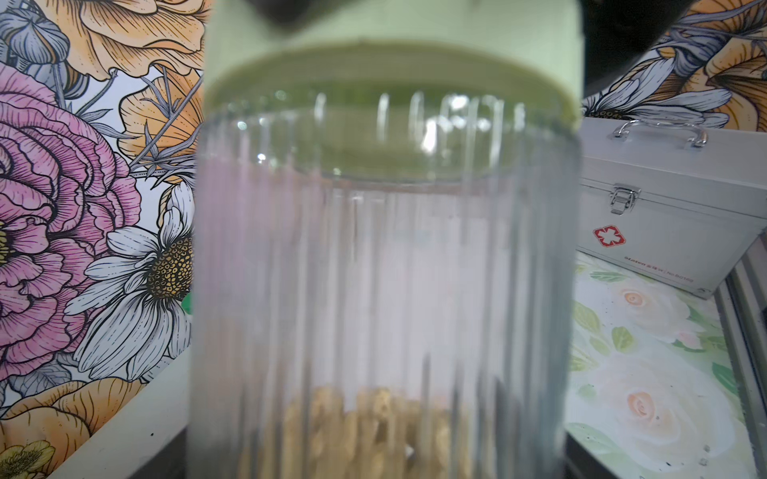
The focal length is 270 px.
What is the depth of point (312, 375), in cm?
6.9
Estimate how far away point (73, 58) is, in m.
0.33
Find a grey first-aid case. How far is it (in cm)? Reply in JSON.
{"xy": [663, 198], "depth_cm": 36.0}
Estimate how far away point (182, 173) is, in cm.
44.2
